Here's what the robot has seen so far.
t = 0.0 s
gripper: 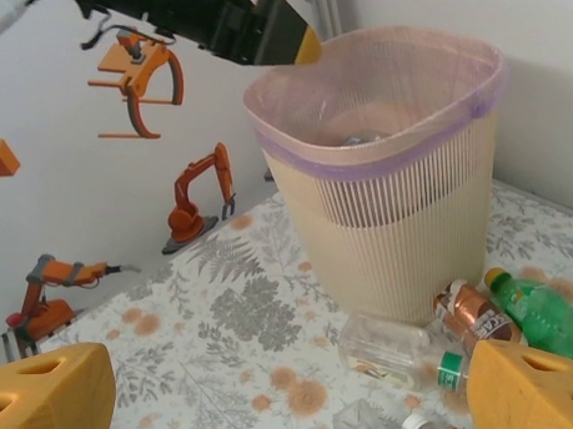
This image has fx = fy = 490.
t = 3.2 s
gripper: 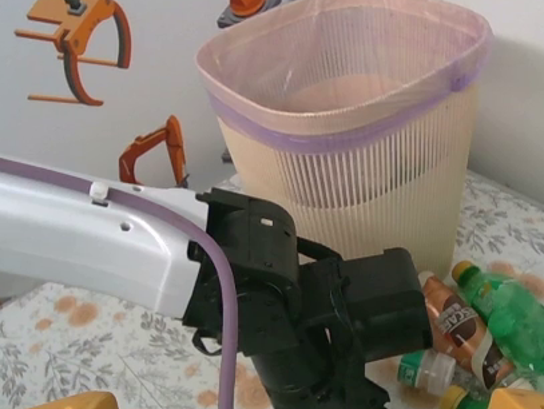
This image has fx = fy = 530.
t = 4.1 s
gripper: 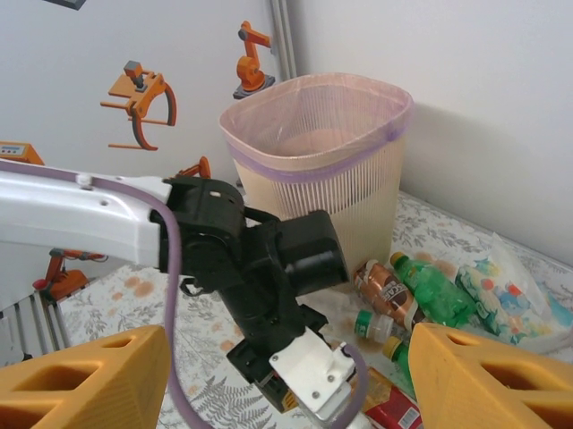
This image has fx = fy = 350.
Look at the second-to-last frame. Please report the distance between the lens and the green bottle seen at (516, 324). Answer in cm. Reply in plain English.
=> 50.8 centimetres or so.
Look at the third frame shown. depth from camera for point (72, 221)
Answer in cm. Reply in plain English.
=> Maybe 25.5 centimetres.
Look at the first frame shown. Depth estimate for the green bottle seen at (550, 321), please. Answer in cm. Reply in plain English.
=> Around 52.5 centimetres.
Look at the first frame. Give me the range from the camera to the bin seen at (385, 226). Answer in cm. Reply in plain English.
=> I'd say 49.5 centimetres.
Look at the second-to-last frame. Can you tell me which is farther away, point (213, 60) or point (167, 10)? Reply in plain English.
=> Point (167, 10) is farther.
